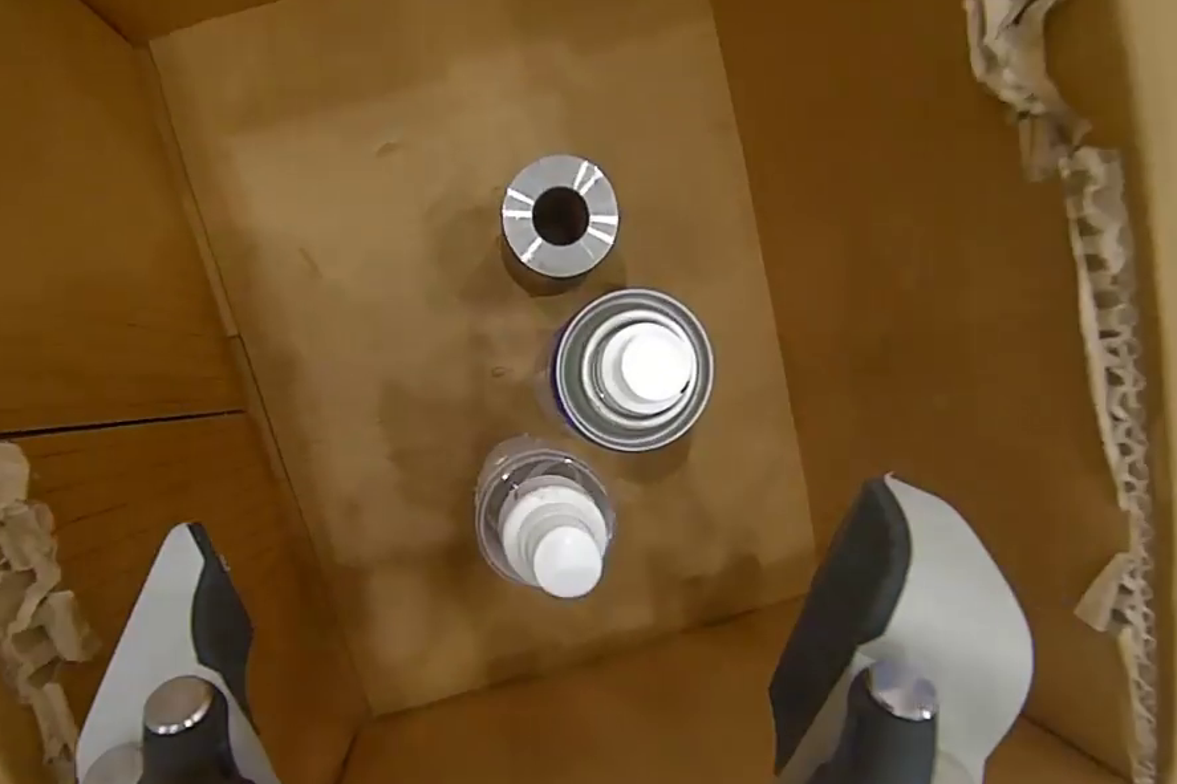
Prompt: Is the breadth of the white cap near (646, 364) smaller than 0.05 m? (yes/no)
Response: Yes

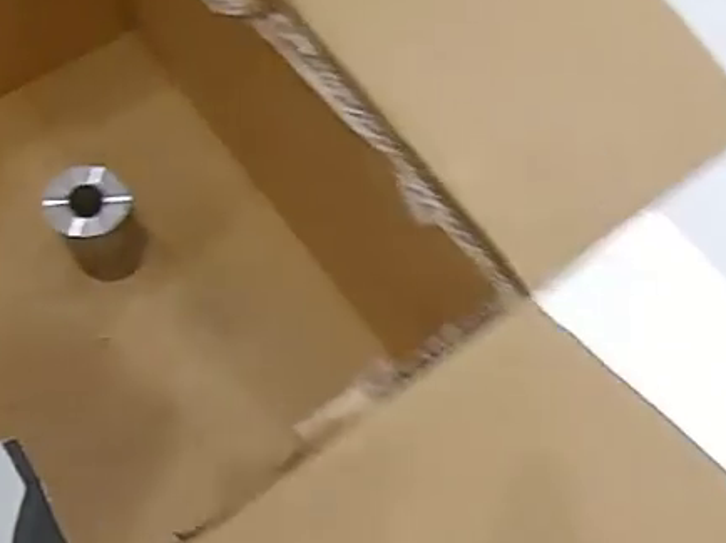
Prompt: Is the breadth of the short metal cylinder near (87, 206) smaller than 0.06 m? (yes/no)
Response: Yes

